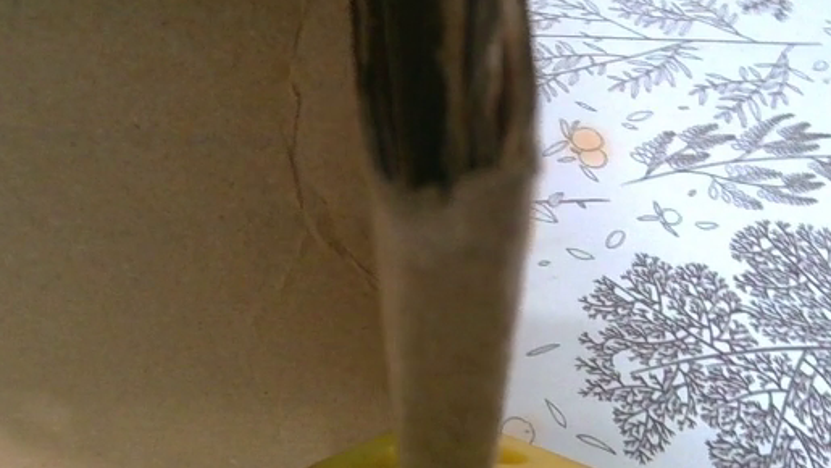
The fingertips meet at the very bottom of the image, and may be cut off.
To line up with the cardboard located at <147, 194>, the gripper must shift left.
